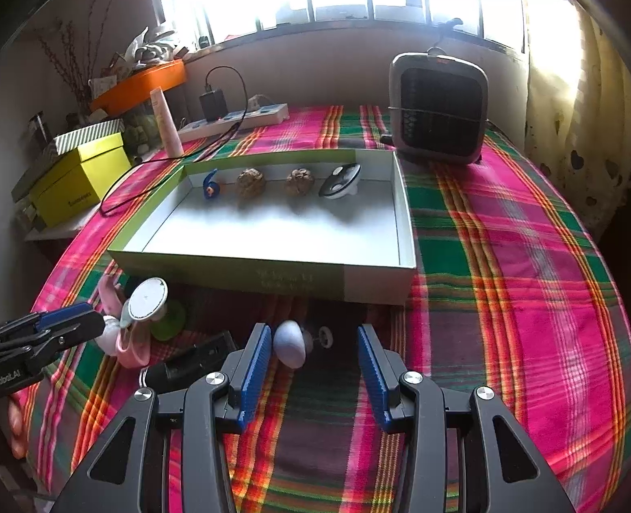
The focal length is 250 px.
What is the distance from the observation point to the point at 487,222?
18.7cm

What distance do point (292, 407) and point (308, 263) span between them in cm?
7.7

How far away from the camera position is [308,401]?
114mm

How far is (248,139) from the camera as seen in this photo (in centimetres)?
37.5

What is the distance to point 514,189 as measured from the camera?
224 mm

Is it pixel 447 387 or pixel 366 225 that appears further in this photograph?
pixel 366 225

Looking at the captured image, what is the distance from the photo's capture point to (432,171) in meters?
0.250

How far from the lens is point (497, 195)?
0.708 ft

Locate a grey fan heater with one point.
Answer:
(439, 108)

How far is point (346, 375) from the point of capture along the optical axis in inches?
4.79

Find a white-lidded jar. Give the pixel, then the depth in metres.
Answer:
[146,300], 0.132 metres

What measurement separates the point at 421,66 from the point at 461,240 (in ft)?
0.625

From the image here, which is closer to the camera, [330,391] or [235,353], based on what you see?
[235,353]

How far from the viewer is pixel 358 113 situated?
42.7 centimetres

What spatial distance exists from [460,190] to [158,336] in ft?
0.987

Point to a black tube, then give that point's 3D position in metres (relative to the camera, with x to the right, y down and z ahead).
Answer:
(187, 365), at (-0.068, 0.057, 0.111)

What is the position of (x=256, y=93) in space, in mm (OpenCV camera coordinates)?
(-151, -426, 536)

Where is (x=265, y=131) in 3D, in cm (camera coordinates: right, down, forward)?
(-8.6, -22.0, 39.4)

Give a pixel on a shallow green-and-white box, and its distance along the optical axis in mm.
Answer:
[406, 222], 152 mm

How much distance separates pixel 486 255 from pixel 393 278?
0.101 meters

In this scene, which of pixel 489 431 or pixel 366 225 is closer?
pixel 489 431
